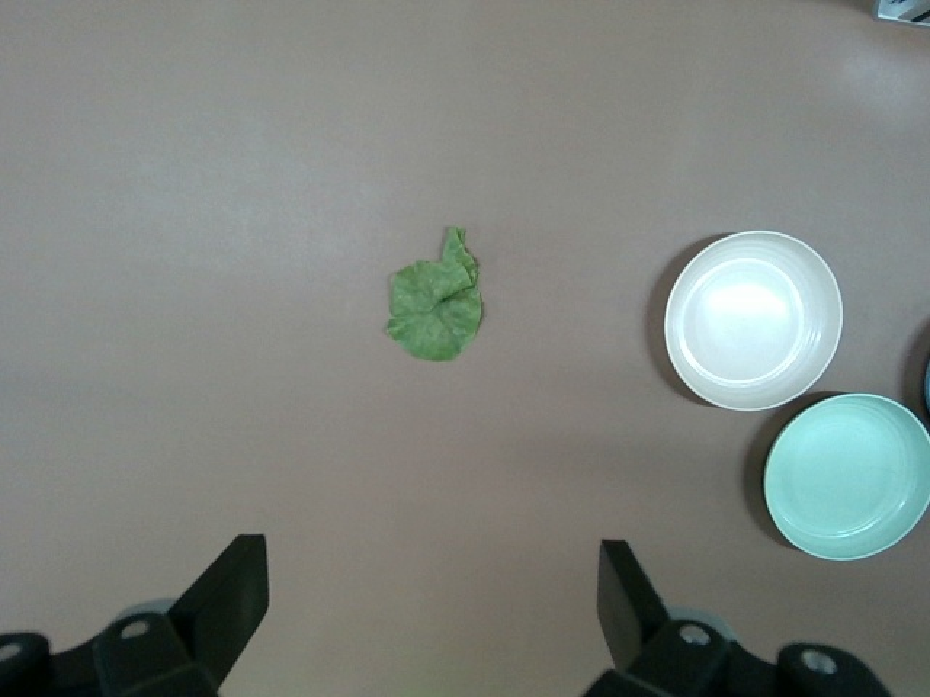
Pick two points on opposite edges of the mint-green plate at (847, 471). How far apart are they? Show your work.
Actual span ≈ 19.5 cm
Edges: (847, 395), (847, 559)
Span in the image = 559 − 395 = 164 px
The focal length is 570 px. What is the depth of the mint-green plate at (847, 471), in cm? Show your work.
Depth = focal length × actual span / span in the image = 570 × 19.5 / 164 = 67.8 cm
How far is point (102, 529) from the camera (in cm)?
64.9
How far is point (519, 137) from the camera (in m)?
0.605
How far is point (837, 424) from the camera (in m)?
0.643
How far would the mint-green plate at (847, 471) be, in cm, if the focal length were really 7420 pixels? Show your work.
Depth = focal length × actual span / span in the image = 7420 × 19.5 / 164 = 882.3 cm
